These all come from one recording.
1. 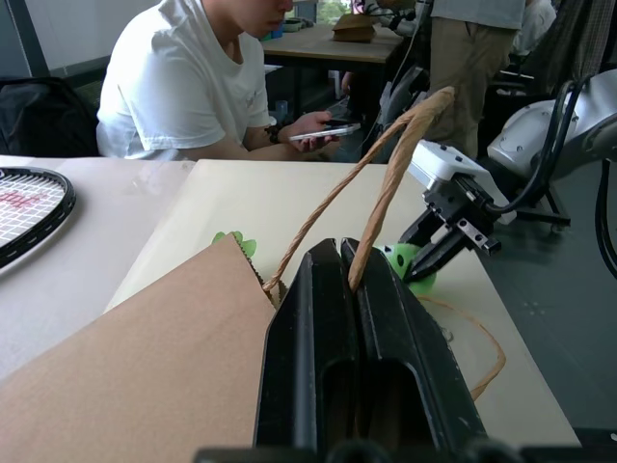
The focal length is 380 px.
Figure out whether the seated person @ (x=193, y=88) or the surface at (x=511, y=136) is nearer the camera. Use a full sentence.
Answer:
When the surface at (x=511, y=136) and the seated person @ (x=193, y=88) are compared by distance to the camera, the closer is the surface at (x=511, y=136).
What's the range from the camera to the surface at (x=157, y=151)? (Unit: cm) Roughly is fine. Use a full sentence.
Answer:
By my estimate, the surface at (x=157, y=151) is 76cm from the camera.
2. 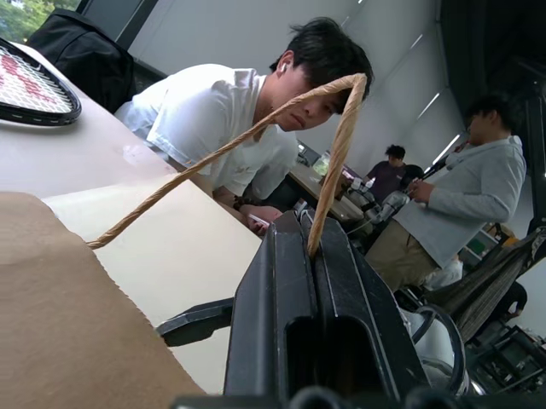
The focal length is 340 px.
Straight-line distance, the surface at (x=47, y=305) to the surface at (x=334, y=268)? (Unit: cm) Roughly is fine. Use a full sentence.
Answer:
Going straight from the surface at (x=47, y=305) to the surface at (x=334, y=268) covers 9cm.
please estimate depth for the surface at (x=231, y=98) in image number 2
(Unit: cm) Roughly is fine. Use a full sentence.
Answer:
The distance from the camera to the surface at (x=231, y=98) in image number 2 is 75cm.
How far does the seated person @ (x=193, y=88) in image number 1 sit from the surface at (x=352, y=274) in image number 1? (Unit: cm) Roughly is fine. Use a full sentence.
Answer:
As the crow flies, the surface at (x=352, y=274) in image number 1 to the seated person @ (x=193, y=88) in image number 1 is 73cm.
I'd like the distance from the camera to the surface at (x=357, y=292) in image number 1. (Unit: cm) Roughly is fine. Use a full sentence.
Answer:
Along the camera's viewing axis, the surface at (x=357, y=292) in image number 1 is 7cm out.
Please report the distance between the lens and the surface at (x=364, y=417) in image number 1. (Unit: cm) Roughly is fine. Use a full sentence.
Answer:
The estimated depth of the surface at (x=364, y=417) in image number 1 from the camera is 6cm.
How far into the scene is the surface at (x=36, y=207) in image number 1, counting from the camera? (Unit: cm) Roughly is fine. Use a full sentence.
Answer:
The surface at (x=36, y=207) in image number 1 has a depth from the camera of 46cm.
